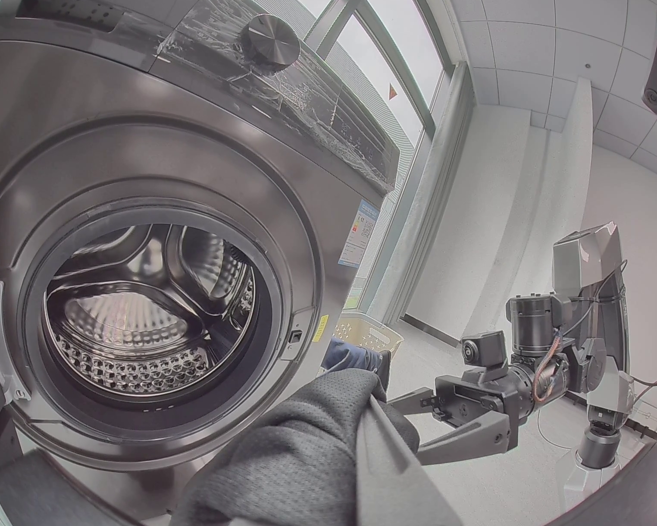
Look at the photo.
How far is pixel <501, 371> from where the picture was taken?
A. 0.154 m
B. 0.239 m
A
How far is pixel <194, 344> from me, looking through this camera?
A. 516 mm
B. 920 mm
A
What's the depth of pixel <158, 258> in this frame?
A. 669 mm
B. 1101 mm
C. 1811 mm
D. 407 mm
D
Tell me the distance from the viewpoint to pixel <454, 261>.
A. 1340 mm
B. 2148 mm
B
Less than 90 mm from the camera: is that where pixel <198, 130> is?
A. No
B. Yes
A
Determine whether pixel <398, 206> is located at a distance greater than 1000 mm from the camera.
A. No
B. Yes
B
